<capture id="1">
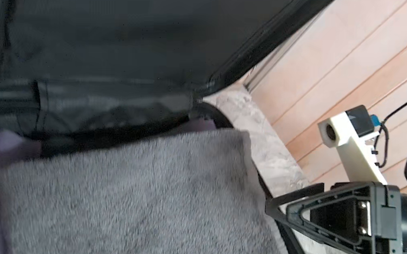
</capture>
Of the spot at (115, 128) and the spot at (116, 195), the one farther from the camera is the spot at (115, 128).
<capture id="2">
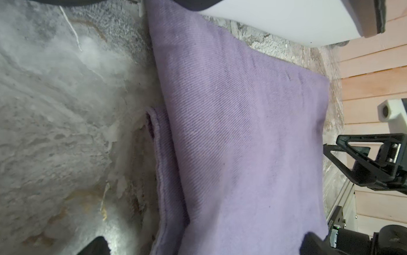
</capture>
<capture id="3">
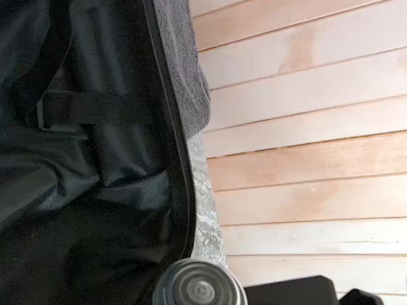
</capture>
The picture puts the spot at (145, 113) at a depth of 30cm.
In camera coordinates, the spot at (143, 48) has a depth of 29cm.
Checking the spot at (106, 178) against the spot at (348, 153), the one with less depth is the spot at (106, 178).
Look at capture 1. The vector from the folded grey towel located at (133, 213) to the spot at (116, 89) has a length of 16cm.
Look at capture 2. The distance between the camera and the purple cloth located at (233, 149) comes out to 14cm.
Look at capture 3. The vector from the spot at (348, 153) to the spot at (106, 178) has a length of 47cm.
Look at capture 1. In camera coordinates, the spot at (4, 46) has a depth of 23cm.
